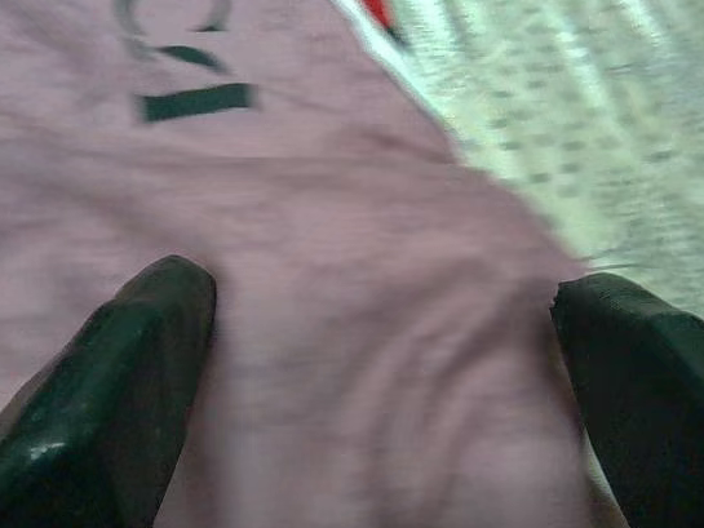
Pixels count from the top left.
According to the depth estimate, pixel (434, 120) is 19.4 cm from the camera.
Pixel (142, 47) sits 17.2 cm from the camera.
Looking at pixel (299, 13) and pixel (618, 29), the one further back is pixel (618, 29).
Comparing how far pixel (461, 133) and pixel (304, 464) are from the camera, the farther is pixel (461, 133).
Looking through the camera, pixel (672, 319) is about 7.3 cm away.
